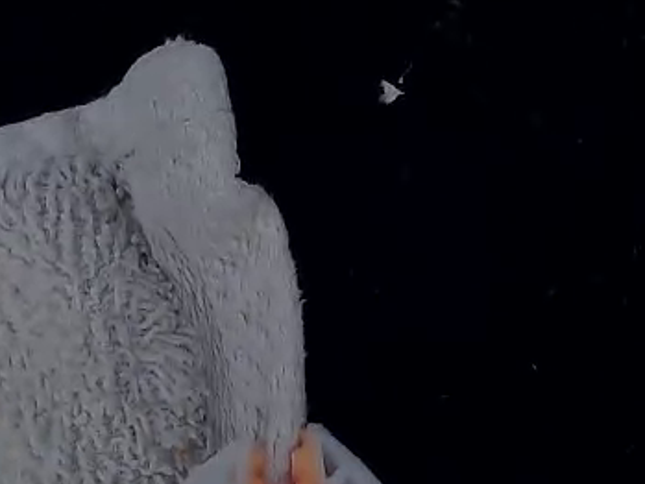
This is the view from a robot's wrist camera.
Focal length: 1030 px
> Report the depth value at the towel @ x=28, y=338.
12.5 cm
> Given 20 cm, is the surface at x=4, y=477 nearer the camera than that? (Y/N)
Y
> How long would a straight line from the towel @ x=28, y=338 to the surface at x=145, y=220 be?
2.3 cm
